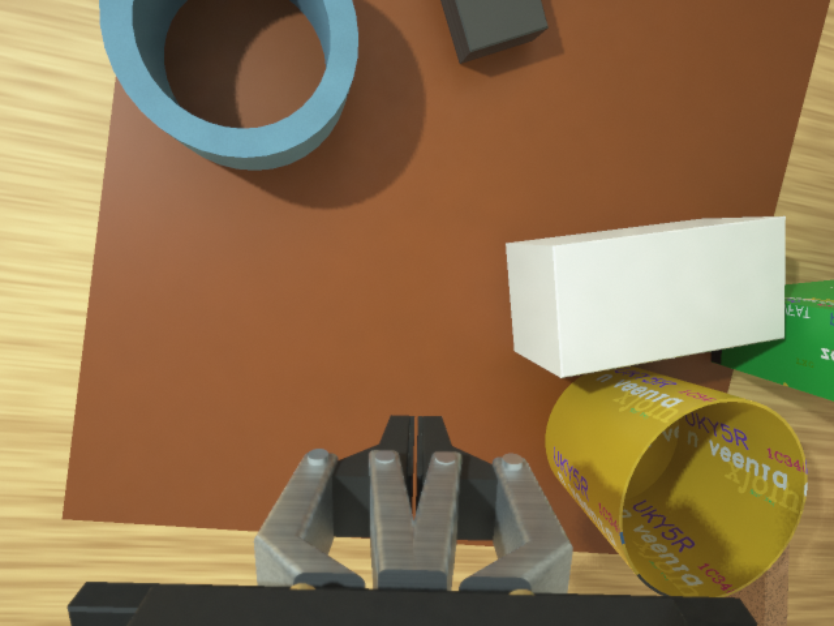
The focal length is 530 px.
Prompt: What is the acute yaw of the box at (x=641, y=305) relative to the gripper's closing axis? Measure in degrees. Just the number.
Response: 8

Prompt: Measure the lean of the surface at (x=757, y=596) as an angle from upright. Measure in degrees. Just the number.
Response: 0

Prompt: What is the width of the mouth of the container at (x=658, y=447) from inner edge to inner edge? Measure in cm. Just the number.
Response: 10

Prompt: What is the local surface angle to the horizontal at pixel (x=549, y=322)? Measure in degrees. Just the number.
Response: 90

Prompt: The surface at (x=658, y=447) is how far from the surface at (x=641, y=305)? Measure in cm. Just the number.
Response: 13

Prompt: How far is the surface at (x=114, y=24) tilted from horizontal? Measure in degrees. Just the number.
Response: 0

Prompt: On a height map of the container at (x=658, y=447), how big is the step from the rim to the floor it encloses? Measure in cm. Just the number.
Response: 8

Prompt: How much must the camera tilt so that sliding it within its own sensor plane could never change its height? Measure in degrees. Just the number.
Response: 15

